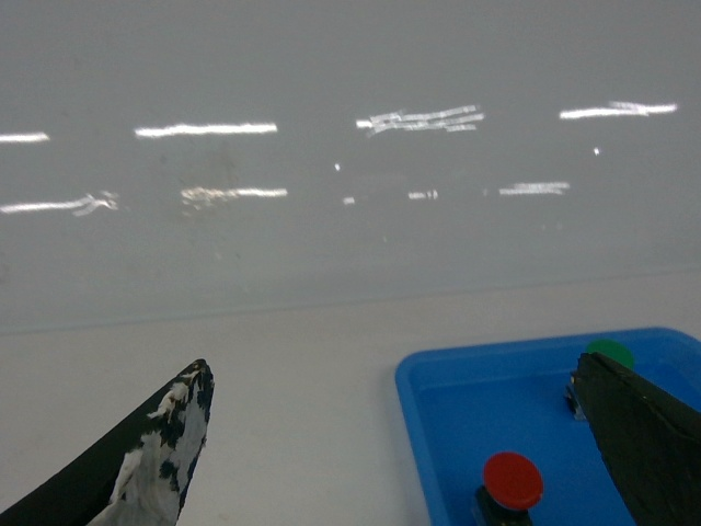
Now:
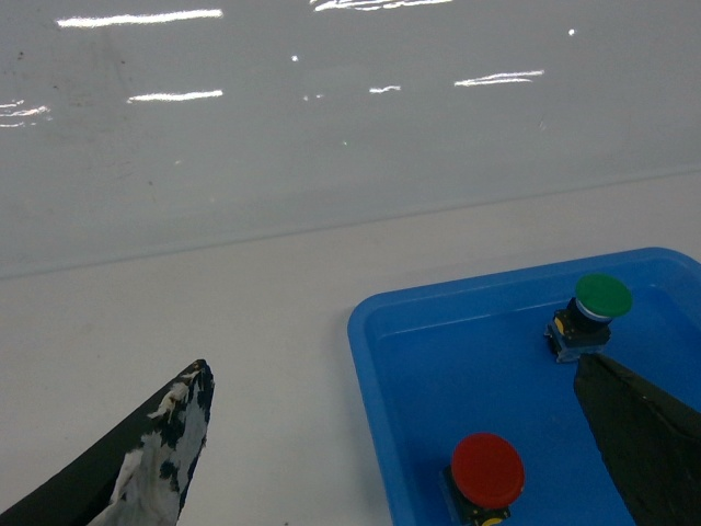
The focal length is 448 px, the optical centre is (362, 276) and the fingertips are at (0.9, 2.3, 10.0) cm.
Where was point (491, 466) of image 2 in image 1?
[515, 476]
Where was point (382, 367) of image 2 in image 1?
[423, 413]
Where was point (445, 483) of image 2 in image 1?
[476, 506]
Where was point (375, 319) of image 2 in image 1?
[417, 372]
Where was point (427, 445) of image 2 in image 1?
[461, 478]
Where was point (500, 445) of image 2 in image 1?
[522, 461]
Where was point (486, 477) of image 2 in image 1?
[511, 484]
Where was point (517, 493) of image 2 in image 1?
[537, 498]
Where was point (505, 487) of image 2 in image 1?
[527, 491]
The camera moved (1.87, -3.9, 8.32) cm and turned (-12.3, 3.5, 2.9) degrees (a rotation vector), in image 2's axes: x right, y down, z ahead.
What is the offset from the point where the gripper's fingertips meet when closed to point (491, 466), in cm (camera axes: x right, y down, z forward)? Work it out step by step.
In image 1: (515, 476)
Lens distortion: small
Corrected for the turn = (515, 476) rotated by (12.3, -3.5, -2.9) degrees = (483, 360)
Disparity in y = 360 - 466 = -106 px
Pixels from centre = 360 - 276 = 84 px
Depth = (focal length · move down - pixels from centre · move ahead) / disparity = (448 · (-3.9) - 84 · 8.32) / (-106) = (-1747.2 - 698.88) / (-106) = -2446.08 / (-106) = 23.1 cm
Right of the camera = (x - centre x) · depth / focal length = (491 - 362) · 23.1 / 448 = 6.7 cm
Down from the camera = (y - centre y) · depth / focal length = (466 - 276) · 23.1 / 448 = 9.8 cm
From the fingertips = (right, down, depth) - fingertips = (6.7, 9.8, 23.1) - (0.9, 2.3, 10.0) = (5.8, 7.5, 13.1) cm
Between the fingers? no
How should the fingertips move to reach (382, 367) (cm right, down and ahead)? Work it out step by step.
In image 1: (423, 413)
Lens distortion: small
Corrected for the turn = (423, 413) rotated by (12.3, -3.5, -2.9) degrees = (398, 310)
Disparity in y = 310 - 367 = -57 px
Pixels from centre = 310 - 276 = 34 px
Depth = (focal length · move down - pixels from centre · move ahead) / disparity = (448 · (-3.9) - 34 · 8.32) / (-57) = (-1747.2 - 282.88) / (-57) = -2030.08 / (-57) = 35.6 cm
Right of the camera = (x - centre x) · depth / focal length = (382 - 362) · 35.6 / 448 = 1.6 cm
Down from the camera = (y - centre y) · depth / focal length = (367 - 276) · 35.6 / 448 = 7.2 cm
From the fingertips = (right, down, depth) - fingertips = (1.6, 7.2, 35.6) - (0.9, 2.3, 10.0) = (0.7, 4.9, 25.6) cm
Between the fingers? no
